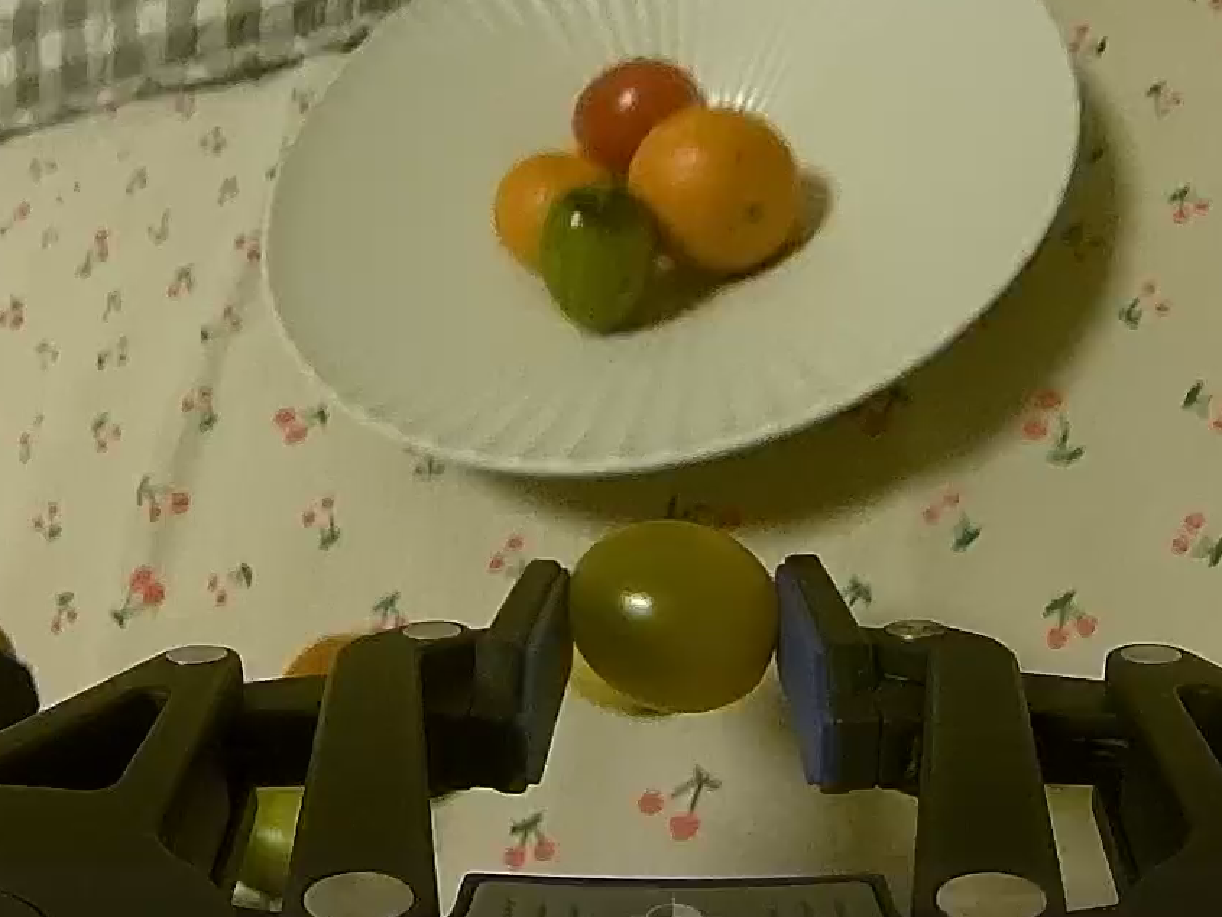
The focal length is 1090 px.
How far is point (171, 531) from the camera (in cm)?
27.1
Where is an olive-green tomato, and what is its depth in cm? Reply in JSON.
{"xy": [673, 613], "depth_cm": 13.2}
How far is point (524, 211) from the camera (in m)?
0.272
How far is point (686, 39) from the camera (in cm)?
32.4
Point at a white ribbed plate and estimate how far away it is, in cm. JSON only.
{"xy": [417, 339], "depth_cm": 26.1}
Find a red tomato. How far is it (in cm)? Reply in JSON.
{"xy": [629, 100], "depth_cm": 28.1}
